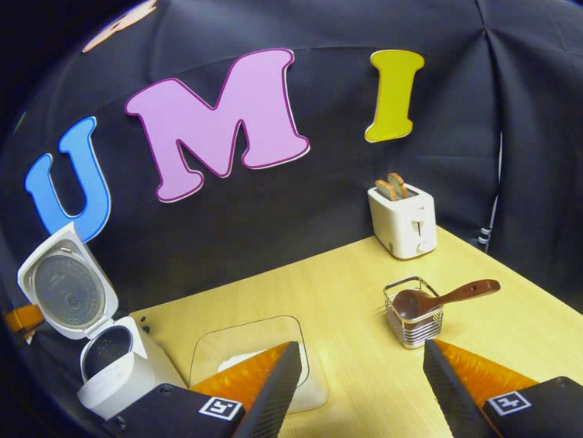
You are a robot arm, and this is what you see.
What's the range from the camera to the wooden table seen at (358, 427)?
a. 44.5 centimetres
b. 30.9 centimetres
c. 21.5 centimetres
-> c
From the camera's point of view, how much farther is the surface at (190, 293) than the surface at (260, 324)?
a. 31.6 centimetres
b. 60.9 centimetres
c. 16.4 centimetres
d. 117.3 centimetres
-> a
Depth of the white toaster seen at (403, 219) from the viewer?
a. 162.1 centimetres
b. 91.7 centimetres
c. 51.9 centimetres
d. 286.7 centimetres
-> c
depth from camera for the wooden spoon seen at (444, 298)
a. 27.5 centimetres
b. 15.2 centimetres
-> a
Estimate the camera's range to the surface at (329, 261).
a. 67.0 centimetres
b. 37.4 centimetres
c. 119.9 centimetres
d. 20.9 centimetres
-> a
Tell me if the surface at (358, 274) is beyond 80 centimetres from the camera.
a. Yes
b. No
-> b
